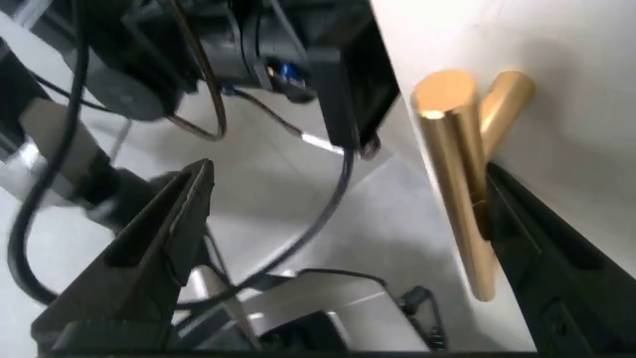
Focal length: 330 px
point column 439, row 290 z distance from camera (cm): 68.1
range to point column 383, row 256 (cm): 79.1
distance from camera to point column 429, row 256 (cm): 72.8
camera range to point column 352, row 250 (cm): 84.6
point column 375, row 236 z-depth (cm): 82.7
lens-to-point column 359, row 182 distance (cm): 92.0
point column 258, row 255 distance to camera (cm): 87.8
